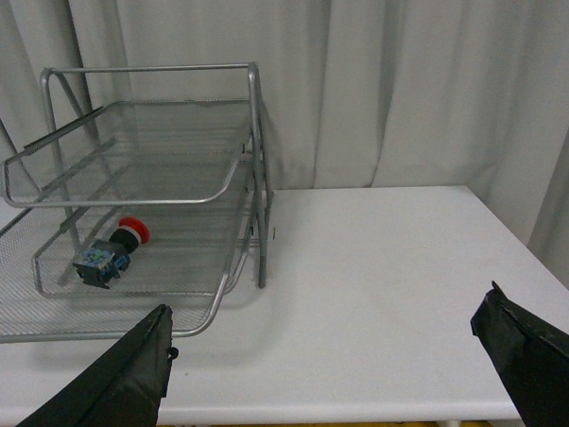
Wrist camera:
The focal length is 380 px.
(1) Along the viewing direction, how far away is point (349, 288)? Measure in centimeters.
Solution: The depth is 50.1 cm.
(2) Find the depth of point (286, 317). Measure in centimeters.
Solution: Estimated at 45.8 cm.
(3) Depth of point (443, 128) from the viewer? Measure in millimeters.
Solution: Somewhere near 677 mm.
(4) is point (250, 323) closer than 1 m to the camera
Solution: yes
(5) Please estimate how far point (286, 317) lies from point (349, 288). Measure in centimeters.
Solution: Around 9.8 cm, point to point.
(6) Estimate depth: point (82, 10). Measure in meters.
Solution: It's roughly 0.560 m from the lens.
